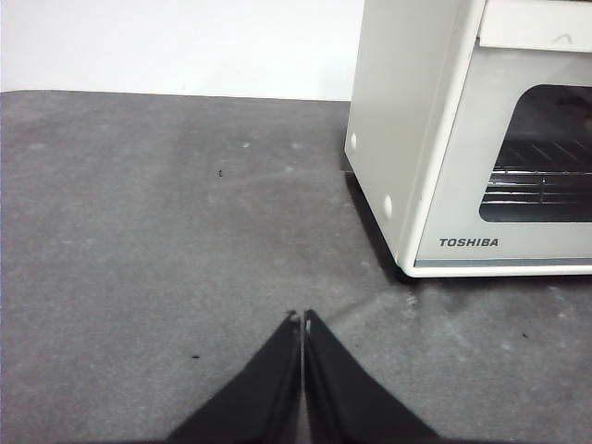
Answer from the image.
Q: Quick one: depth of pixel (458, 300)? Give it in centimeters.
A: 31 centimeters
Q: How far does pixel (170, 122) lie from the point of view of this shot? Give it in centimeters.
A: 56 centimeters
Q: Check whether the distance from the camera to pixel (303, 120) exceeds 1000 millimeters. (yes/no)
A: No
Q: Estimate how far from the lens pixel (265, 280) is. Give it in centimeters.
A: 31 centimeters
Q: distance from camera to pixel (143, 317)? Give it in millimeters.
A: 274 millimeters
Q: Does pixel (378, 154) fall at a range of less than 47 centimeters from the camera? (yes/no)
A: Yes
